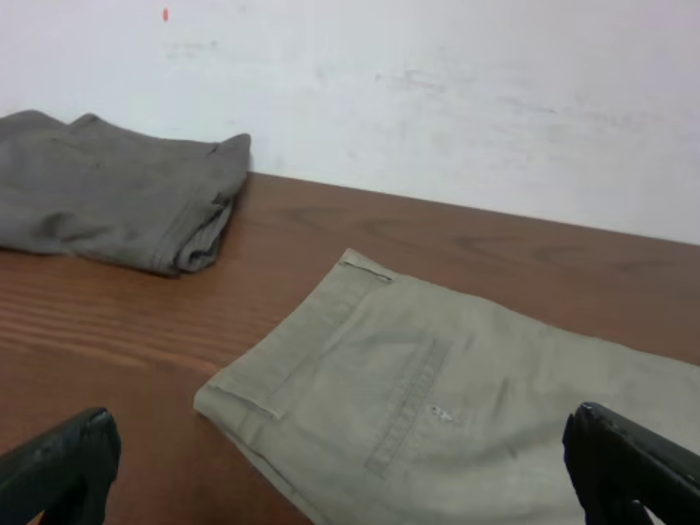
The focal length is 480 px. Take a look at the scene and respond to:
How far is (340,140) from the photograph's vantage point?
0.575m

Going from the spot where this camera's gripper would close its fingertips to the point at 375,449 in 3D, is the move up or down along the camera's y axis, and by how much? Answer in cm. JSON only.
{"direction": "down", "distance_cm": 7.9}

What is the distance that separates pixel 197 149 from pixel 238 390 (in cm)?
33.9

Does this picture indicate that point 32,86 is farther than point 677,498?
Yes

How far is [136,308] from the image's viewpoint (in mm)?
352

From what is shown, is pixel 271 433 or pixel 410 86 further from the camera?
pixel 410 86

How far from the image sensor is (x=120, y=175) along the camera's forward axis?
42.1cm

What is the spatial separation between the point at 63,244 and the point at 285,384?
227 millimetres

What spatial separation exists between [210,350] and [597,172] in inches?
20.25

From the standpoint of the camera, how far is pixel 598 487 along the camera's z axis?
83 millimetres

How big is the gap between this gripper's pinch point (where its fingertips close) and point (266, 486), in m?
0.186

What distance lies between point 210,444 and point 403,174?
419 millimetres

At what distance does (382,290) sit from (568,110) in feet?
1.080

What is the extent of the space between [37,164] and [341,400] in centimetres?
34.9

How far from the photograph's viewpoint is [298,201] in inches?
21.60

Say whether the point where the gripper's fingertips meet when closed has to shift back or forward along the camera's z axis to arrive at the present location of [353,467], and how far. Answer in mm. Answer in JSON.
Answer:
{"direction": "forward", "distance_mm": 176}

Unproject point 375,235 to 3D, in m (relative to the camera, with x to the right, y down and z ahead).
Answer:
(0.027, -0.029, 0.513)

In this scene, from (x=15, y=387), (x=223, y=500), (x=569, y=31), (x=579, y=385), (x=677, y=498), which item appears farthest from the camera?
(x=569, y=31)

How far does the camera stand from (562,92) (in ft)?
1.782

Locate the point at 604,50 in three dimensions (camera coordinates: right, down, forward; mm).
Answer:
(279, -233, 520)

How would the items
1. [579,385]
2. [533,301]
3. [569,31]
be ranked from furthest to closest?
1. [569,31]
2. [533,301]
3. [579,385]

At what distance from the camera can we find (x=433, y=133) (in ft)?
1.867

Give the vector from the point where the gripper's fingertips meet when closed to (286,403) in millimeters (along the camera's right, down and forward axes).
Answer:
(-38, 56, 206)

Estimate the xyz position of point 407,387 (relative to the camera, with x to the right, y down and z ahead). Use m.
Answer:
(0.040, 0.088, 0.334)

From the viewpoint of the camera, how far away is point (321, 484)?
25.8 centimetres

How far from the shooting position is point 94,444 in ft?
0.281

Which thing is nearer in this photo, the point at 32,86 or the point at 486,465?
the point at 486,465
